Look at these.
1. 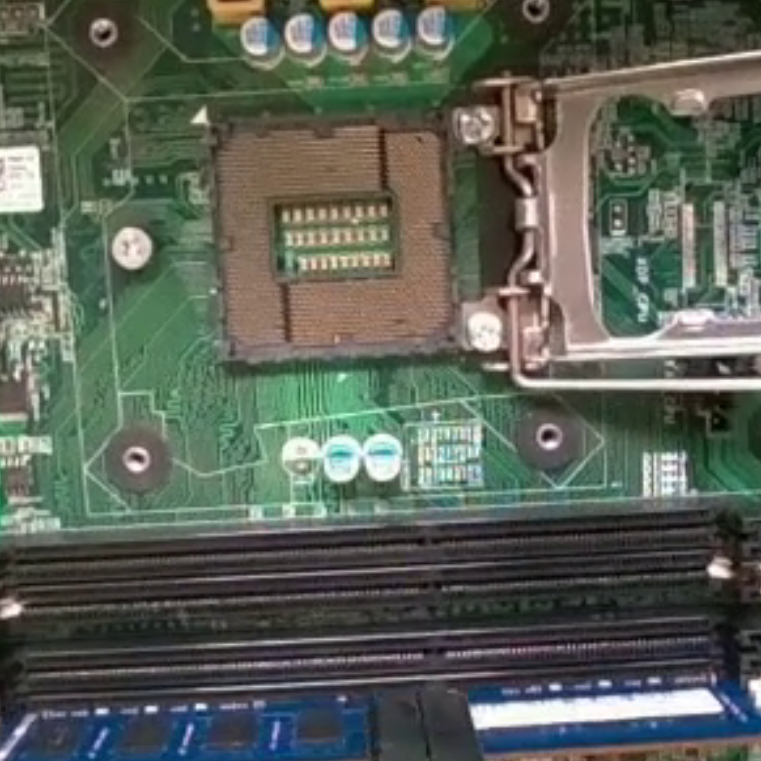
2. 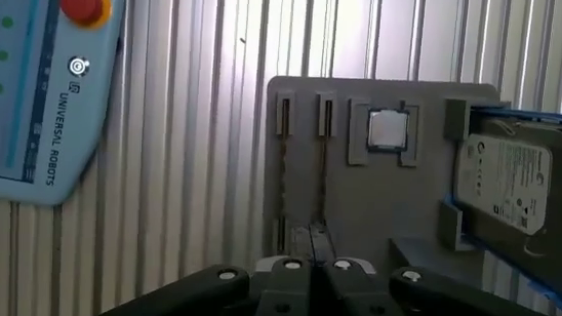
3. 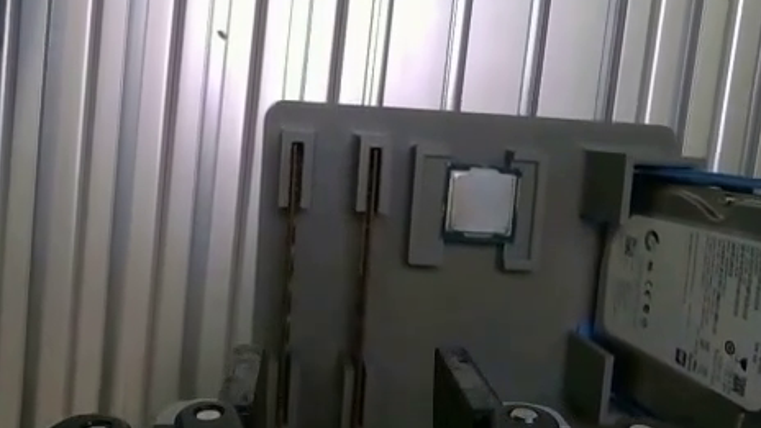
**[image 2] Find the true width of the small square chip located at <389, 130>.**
approx. 0.034 m

